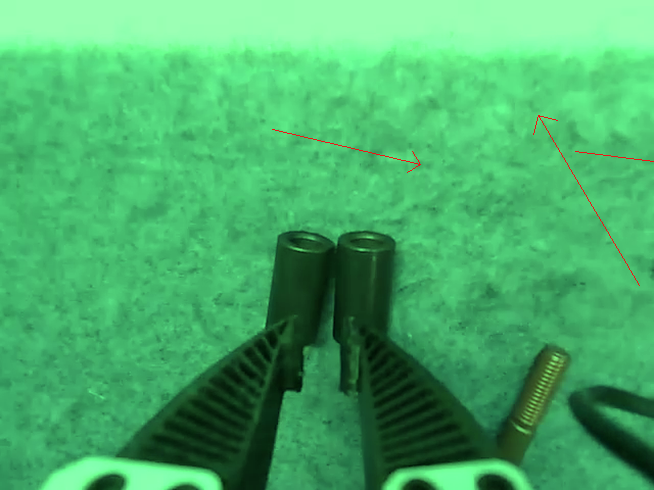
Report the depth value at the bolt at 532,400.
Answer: Around 6.0 in.
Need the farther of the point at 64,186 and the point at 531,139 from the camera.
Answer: It would be the point at 64,186.
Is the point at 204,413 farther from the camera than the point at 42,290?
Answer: no
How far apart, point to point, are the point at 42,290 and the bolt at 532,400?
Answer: 6.9 in
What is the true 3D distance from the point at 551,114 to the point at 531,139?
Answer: ~0.3 in
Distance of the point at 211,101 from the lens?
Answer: The depth is 5.5 in.
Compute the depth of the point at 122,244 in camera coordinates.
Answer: Roughly 6.2 in.
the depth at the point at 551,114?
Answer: The depth is 5.1 in.
